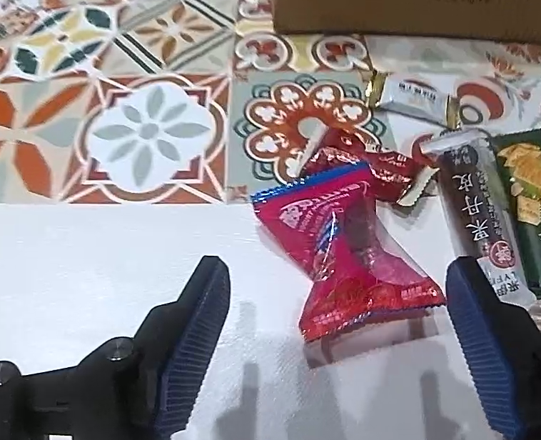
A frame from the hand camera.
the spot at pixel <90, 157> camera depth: 0.227 meters
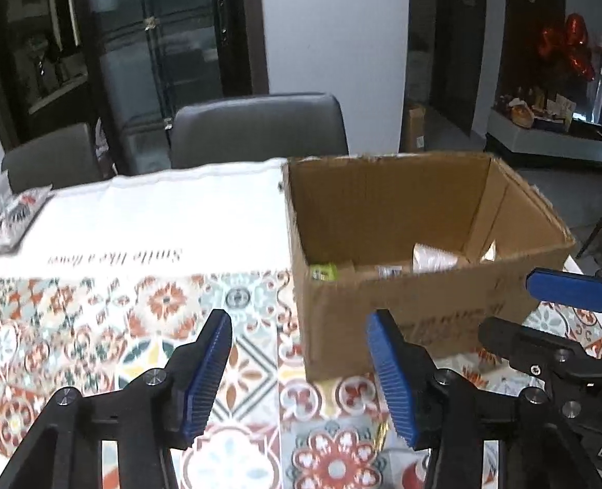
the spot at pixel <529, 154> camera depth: 1.942 meters
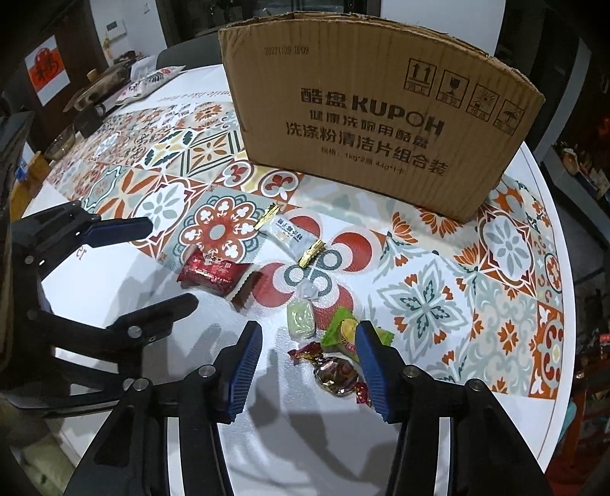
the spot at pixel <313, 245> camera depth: 0.180 meters
